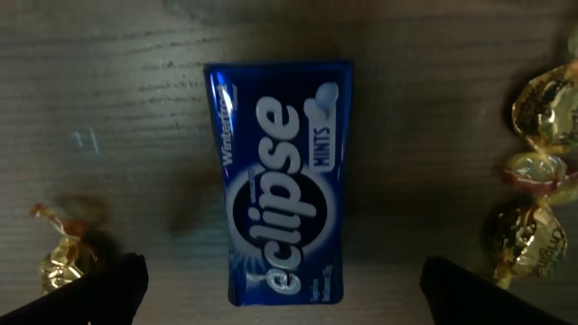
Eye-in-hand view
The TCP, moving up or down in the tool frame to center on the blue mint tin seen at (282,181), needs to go 0.033 m up.
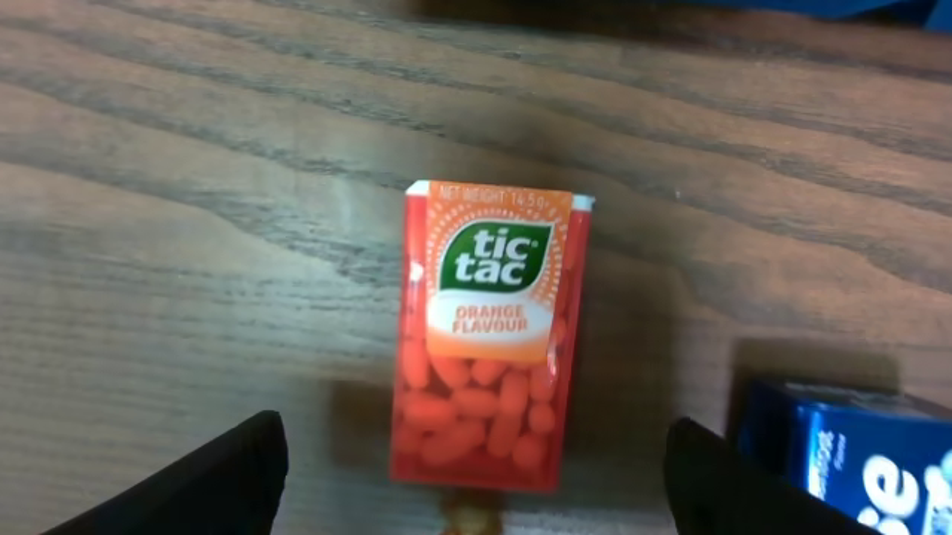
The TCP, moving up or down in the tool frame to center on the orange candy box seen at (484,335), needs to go 0.019 m up.
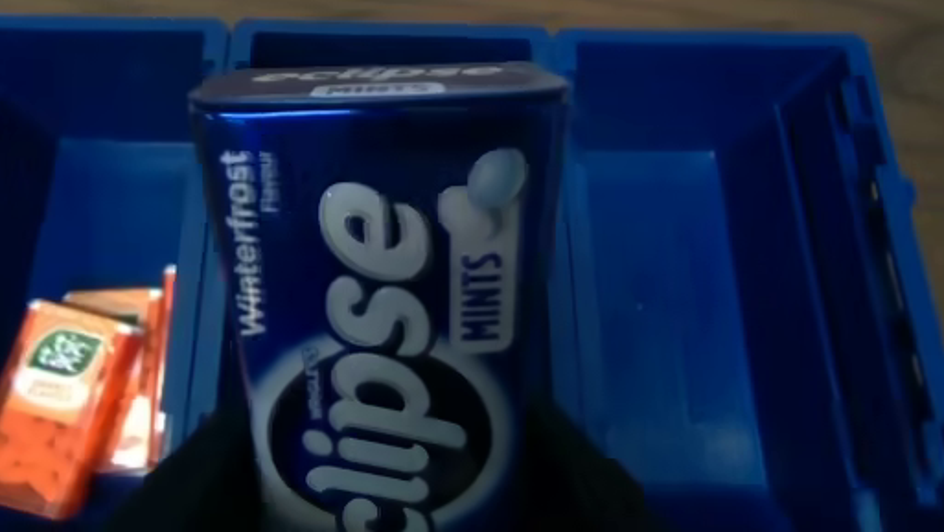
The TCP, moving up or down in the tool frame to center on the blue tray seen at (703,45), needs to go 0.029 m up.
